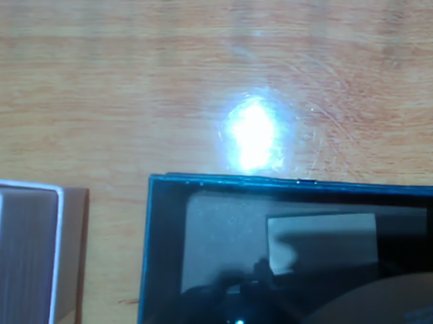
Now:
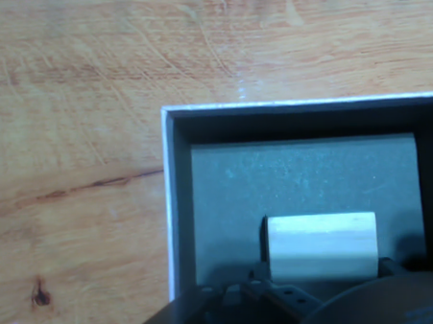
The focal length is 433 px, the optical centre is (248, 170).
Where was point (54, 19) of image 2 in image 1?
out of view
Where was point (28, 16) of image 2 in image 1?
out of view
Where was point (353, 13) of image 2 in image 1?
[39, 64]
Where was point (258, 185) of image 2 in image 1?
out of view
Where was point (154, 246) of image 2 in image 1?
out of view
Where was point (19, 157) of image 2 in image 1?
out of view
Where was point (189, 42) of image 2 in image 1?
out of view
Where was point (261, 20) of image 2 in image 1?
out of view
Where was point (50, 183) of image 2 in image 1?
out of view
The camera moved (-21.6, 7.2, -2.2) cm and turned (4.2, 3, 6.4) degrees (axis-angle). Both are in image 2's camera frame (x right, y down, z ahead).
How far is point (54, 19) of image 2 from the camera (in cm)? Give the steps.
Match in image 1: out of view, so can't triangulate
Depth: about 28.4 cm
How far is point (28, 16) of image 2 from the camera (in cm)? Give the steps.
Match in image 1: out of view, so can't triangulate
Depth: about 28.4 cm
